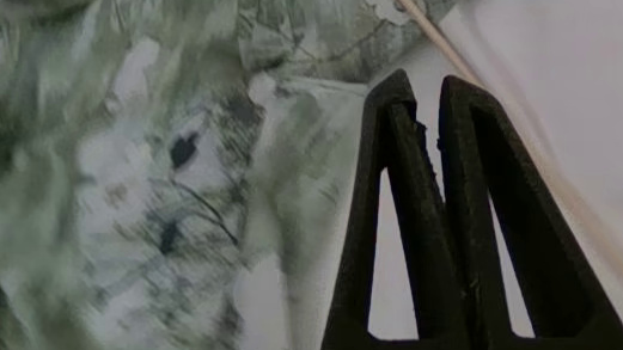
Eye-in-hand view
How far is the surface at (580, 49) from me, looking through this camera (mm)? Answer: 306 millimeters
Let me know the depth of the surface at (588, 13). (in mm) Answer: 308 millimeters
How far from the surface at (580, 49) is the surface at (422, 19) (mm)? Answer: 67 millimeters
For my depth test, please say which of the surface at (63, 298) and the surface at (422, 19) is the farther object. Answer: The surface at (63, 298)
